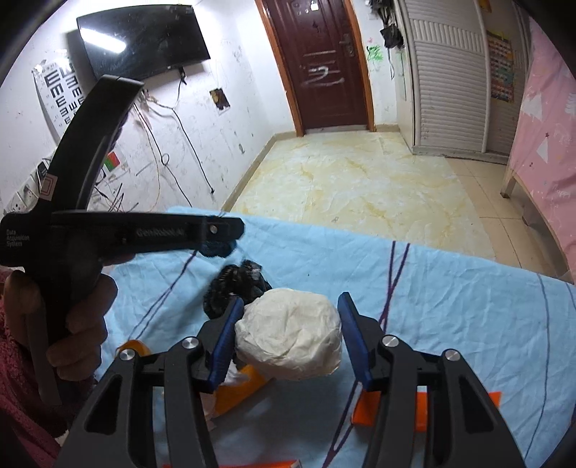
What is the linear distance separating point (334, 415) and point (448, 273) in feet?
0.448

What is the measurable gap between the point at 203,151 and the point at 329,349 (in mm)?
1512

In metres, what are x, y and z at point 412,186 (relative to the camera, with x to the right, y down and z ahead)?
(0.871, -0.421, 1.344)

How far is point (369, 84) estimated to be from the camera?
168.0cm

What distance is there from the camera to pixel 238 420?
0.372 ft

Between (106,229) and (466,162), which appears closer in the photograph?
(106,229)

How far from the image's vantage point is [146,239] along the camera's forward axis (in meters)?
0.077

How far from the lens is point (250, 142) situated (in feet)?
6.286

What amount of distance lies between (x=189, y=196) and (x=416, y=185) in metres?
1.510

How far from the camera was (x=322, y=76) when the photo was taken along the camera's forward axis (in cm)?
177.2

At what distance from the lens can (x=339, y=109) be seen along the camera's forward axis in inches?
79.76

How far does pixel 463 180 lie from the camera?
4.134ft

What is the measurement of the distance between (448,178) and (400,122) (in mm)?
877

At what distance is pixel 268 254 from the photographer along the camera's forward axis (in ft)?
0.681

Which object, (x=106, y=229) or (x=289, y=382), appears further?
(x=289, y=382)

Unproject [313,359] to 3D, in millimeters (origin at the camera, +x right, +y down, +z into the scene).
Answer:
(10, 48, 85)

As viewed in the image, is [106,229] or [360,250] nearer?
[106,229]
